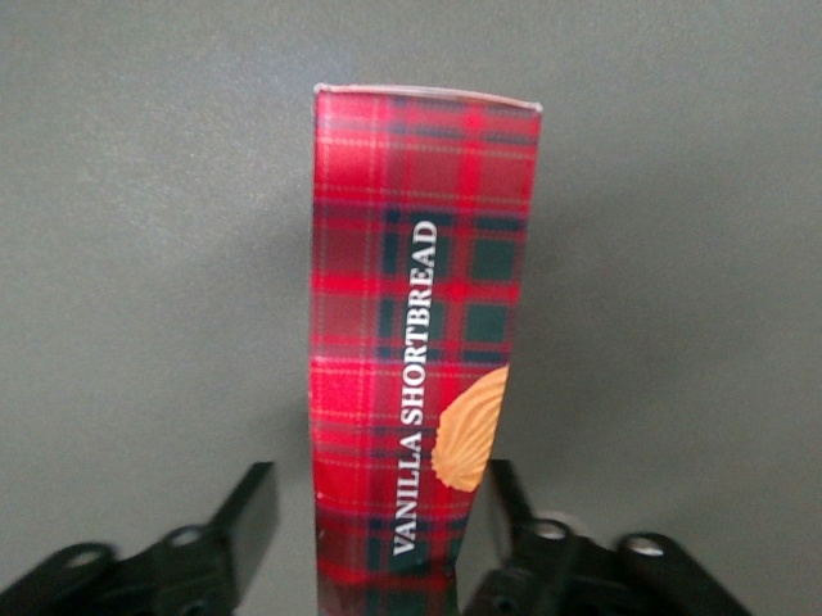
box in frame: Yes
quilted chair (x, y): Quilted chair not found
